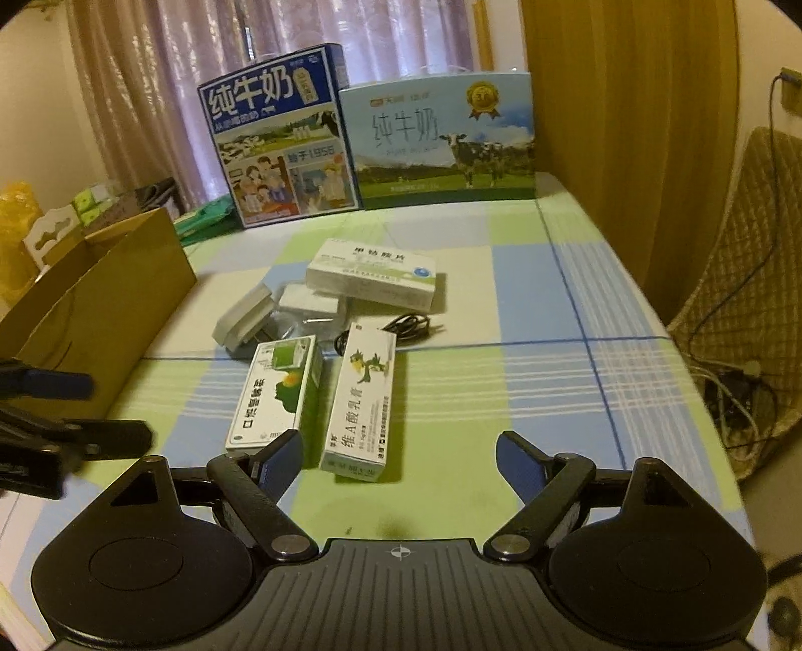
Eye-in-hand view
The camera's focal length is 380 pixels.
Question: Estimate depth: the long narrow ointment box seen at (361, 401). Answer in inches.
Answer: 9.9

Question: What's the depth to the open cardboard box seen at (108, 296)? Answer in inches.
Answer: 12.8

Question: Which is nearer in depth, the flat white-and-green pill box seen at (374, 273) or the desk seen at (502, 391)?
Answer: desk

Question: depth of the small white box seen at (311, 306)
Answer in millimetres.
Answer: 339

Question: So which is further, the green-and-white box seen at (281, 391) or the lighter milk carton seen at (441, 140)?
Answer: lighter milk carton

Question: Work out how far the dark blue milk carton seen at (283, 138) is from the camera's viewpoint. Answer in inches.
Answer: 19.4

